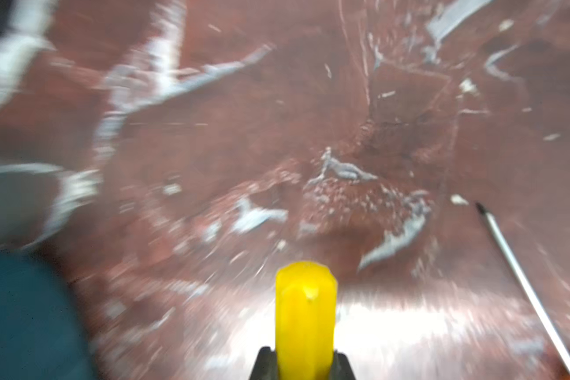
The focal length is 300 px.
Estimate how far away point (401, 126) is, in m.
0.117
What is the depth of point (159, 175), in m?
0.138
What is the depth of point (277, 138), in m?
0.126
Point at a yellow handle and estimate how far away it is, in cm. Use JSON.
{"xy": [306, 285], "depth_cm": 7.5}
